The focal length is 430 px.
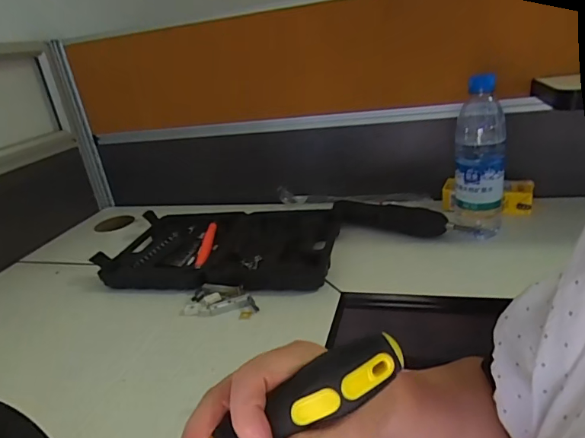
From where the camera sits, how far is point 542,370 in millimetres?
280

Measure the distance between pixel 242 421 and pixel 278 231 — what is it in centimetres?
49.2

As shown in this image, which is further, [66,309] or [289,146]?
[289,146]

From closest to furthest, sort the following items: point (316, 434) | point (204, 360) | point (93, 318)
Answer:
point (316, 434)
point (204, 360)
point (93, 318)

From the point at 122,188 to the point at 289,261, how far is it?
53.7 cm

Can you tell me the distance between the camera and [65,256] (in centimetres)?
74.8

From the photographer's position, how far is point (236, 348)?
0.476 metres

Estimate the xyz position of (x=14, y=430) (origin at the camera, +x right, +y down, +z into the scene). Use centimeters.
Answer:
(-17.2, 13.0, 26.5)

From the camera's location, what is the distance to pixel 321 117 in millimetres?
743

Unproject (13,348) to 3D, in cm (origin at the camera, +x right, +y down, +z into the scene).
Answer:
(-35.3, 16.4, 54.3)

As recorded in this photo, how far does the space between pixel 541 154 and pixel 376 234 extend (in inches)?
11.52

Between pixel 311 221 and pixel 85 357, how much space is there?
14.47 inches

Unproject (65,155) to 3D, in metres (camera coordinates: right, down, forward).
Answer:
(-0.450, -0.126, 0.854)

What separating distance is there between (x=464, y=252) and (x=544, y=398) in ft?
1.160

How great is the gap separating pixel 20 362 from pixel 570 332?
0.565 m

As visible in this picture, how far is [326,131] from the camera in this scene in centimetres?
76.1

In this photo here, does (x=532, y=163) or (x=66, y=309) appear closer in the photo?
(x=66, y=309)

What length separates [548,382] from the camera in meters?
0.279

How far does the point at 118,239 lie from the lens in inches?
31.62

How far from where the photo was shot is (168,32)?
0.747m

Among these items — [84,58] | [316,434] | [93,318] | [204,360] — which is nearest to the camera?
[316,434]

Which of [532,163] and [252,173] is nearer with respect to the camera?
[532,163]

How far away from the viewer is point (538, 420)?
28.7 cm
